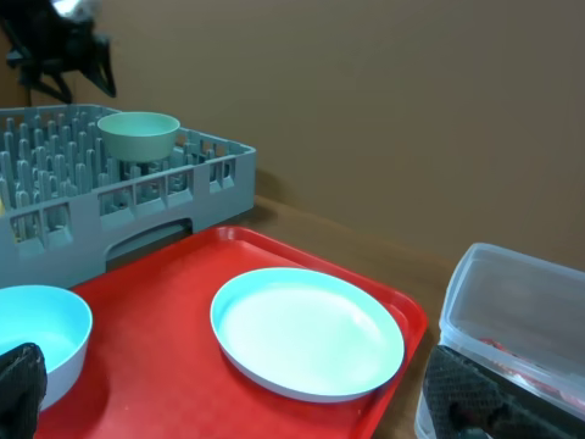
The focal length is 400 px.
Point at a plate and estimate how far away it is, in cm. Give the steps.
Pixel: (307, 334)
Edge pixels: (211, 311), (402, 359)
Apparent size = √((402 - 211)² + (359 - 311)²) = 197 px
Actual size ≈ 17.9 cm
Depth = focal length · actual size / apparent size = 400 · 17.9 / 197 = 36.3 cm
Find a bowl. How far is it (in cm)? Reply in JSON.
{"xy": [150, 138], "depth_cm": 58.0}
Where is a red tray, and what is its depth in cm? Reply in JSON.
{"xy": [161, 389], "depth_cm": 31.6}
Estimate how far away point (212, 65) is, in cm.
73.3
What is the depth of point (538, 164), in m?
0.483
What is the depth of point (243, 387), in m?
0.326
